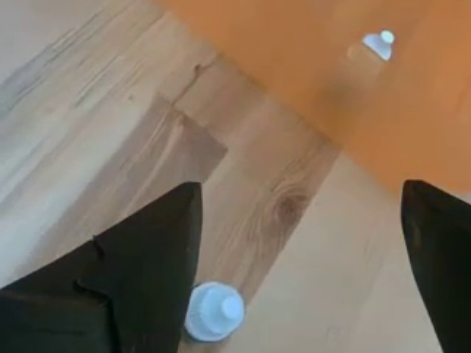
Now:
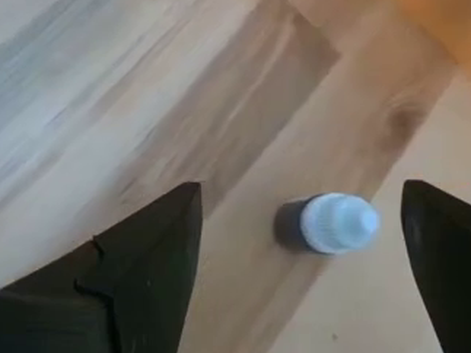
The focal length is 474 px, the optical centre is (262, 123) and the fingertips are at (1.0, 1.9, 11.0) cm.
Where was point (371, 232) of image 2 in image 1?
[235, 319]
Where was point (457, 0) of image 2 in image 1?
[327, 95]
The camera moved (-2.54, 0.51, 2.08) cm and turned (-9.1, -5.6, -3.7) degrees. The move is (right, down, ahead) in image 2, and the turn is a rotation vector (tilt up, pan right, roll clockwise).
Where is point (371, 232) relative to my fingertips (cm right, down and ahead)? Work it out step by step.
Match in image 1: (235, 319)
Lens distortion: small
With the camera's turn undone = (235, 319) rotated by (9.1, 5.6, 3.7) degrees = (272, 235)
Disparity in x = 272 − 371 = -99 px
Pixels from centre = 272 − 262 = 10 px
Depth = (focal length × move right − pixels from centre × move ahead) / disparity = (474 × (-2.54) − 10 × 2.08) / (-99) = (-1203.96 − 20.8) / (-99) = -1224.76 / (-99) = 12.4 cm
Right of the camera = (x − centre x) × depth / focal length = (371 − 262) × 12.4 / 474 = 2.9 cm
Down from the camera = (y − centre y) × depth / focal length = (232 − 123) × 12.4 / 474 = 2.9 cm
Offset = (right, down, depth) − fingertips = (2.9, 2.9, 12.4) − (1.0, 1.9, 11.0) = (1.9, 1.0, 1.4) cm
Would closing now pinch that exact spot? maybe
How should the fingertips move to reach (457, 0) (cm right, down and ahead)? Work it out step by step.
Match in image 1: (327, 95)
Lens distortion: small
With the camera's turn undone = (327, 95) rotated by (9.1, 5.6, 3.7) degrees = (381, 23)
Disparity in x = 381 − 457 = -76 px
Pixels from centre = 381 − 262 = 119 px
Depth = (focal length × move right − pixels from centre × move ahead) / disparity = (474 × (-2.54) − 119 × 2.08) / (-76) = (-1203.96 − 247.52) / (-76) = -1451.48 / (-76) = 19.1 cm
Right of the camera = (x − centre x) × depth / focal length = (457 − 262) × 19.1 / 474 = 7.9 cm
Down from the camera = (y − centre y) × depth / focal length = (0 − 123) × 19.1 / 474 = -5.0 cm
Offset = (right, down, depth) − fingertips = (7.9, -5.0, 19.1) − (1.0, 1.9, 11.0) = (6.9, -6.9, 8.1) cm
Would closing now pinch that exact spot? no
